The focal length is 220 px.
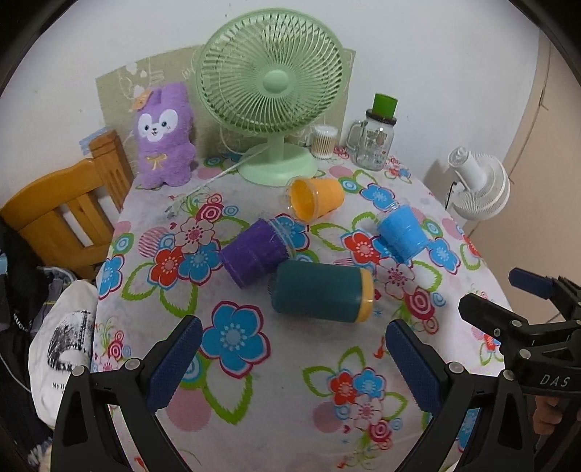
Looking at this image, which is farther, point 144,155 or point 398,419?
point 144,155

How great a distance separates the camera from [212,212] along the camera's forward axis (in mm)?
370

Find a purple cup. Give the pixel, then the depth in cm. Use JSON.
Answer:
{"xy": [252, 252], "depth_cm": 25.3}

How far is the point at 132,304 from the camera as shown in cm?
25.1

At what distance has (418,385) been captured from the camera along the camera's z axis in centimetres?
7.0

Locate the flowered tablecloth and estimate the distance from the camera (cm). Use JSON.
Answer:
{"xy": [254, 418], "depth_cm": 18.8}

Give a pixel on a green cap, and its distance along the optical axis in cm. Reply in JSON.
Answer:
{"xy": [384, 106], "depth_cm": 37.3}

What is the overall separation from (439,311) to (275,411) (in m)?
0.265

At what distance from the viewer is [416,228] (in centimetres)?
30.0

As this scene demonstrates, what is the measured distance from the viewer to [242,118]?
10.96 inches

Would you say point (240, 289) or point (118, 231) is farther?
point (118, 231)

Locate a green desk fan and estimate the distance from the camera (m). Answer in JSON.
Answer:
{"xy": [271, 91], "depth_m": 0.239}

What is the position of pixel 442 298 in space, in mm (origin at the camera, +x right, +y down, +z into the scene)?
(236, 72, 288)

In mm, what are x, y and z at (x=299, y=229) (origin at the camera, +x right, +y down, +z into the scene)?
(11, -37, 356)

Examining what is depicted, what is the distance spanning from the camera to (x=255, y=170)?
1.389 feet

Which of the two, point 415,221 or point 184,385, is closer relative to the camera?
point 184,385

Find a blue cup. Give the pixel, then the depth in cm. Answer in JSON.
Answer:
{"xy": [401, 232], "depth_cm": 30.3}

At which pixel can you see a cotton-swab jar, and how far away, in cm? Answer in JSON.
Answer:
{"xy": [323, 142], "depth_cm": 47.4}

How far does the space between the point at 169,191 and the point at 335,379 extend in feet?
1.482

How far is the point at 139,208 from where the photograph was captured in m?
0.369

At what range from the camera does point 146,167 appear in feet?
1.187

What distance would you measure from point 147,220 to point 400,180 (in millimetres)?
564

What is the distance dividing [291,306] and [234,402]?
127mm
